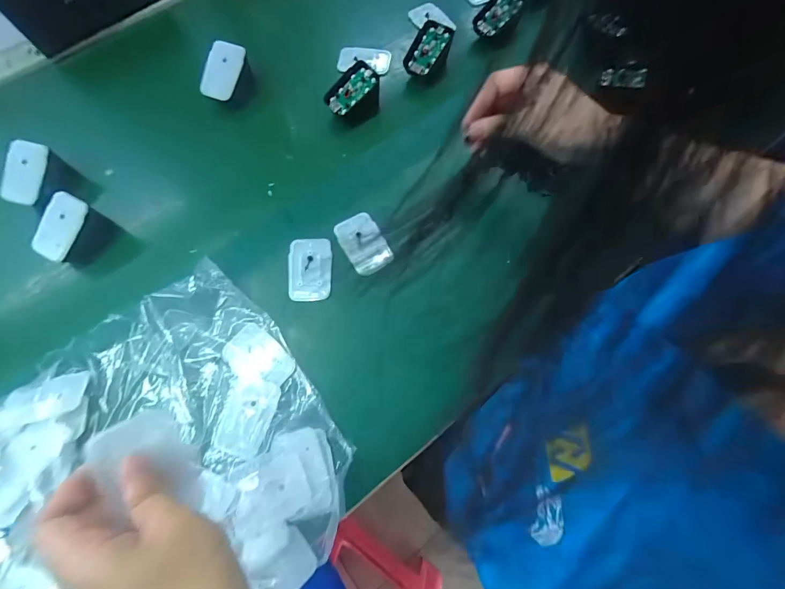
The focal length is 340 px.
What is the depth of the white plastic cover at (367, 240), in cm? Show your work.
Edge pixels: (348, 218), (379, 270)
True span ≈ 6.6 cm
Apparent span = sqrt((379 - 348)^2 + (270 - 218)^2) = 61 px
Depth = focal length * true span / apparent span = 340 * 6.6 / 61 = 36.8 cm
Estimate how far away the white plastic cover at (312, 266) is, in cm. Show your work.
Edge pixels: (310, 238), (310, 302)
True span ≈ 6.8 cm
Apparent span = 302 - 238 = 64 px
Depth = focal length * true span / apparent span = 340 * 6.8 / 64 = 36.1 cm
